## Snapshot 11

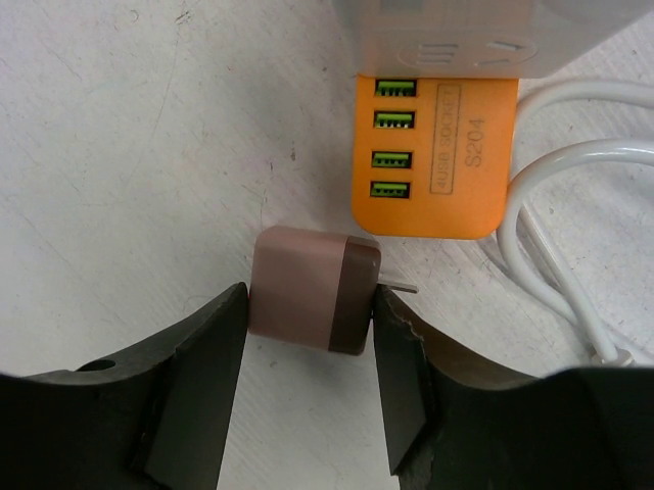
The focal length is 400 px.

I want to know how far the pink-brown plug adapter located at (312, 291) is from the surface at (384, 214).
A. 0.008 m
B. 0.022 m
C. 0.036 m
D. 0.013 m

C.

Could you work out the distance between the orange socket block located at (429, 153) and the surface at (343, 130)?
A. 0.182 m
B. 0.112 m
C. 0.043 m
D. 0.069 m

C.

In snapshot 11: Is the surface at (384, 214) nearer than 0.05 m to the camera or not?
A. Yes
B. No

B.

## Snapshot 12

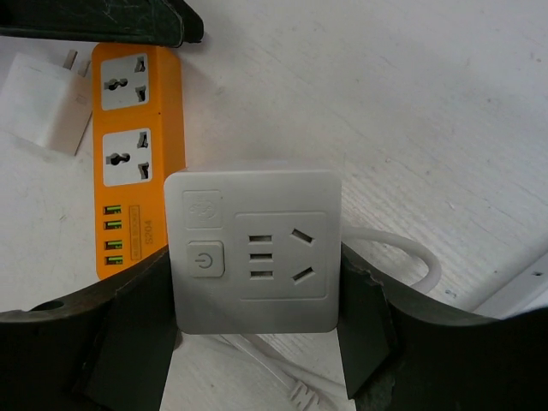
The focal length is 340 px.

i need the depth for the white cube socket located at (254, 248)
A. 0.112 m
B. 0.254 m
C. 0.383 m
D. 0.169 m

A.

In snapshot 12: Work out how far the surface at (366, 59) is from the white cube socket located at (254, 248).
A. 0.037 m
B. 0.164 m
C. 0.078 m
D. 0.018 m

B.

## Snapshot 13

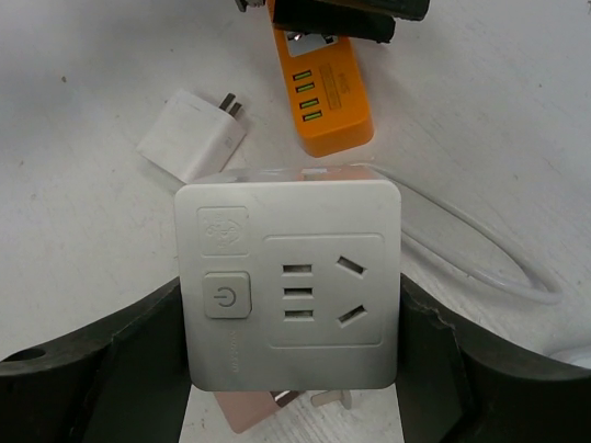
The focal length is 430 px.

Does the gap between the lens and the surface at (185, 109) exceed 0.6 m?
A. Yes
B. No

B.

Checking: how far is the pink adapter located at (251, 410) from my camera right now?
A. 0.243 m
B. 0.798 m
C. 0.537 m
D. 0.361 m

A.

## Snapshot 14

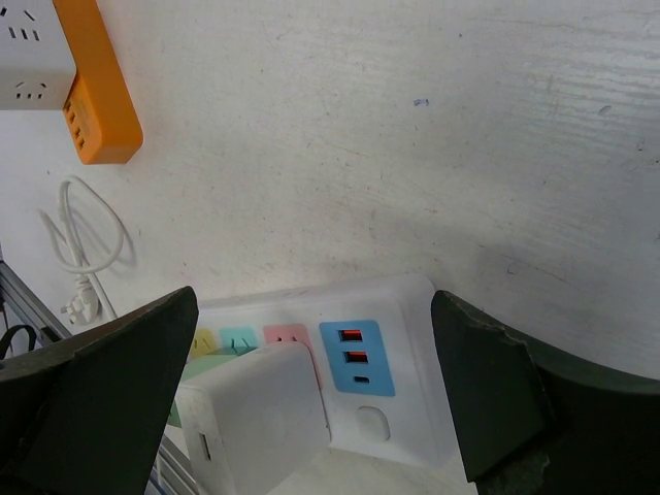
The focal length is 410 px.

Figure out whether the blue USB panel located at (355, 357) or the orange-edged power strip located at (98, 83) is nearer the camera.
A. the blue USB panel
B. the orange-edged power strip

A.

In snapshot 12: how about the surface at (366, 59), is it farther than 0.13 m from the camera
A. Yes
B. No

A.

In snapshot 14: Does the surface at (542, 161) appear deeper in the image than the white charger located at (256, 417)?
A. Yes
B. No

B.

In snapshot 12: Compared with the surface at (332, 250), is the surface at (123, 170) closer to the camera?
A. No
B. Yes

A.

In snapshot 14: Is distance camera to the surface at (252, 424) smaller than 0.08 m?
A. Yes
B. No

B.

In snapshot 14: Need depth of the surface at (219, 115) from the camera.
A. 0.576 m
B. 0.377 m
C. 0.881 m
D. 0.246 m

D.

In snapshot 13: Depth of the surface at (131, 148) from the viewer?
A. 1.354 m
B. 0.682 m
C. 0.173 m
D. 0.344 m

D.

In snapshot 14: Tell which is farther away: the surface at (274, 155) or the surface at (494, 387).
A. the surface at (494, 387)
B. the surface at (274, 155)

B.

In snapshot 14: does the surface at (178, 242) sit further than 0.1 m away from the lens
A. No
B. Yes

B.

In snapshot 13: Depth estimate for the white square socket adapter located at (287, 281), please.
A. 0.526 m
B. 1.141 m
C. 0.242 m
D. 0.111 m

D.

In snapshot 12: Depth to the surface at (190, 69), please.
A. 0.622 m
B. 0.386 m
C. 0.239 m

C.

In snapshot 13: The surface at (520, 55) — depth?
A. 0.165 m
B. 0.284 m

B.

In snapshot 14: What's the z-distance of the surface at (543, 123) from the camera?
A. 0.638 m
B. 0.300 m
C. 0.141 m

C.

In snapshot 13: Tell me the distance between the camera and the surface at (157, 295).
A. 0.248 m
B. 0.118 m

B.

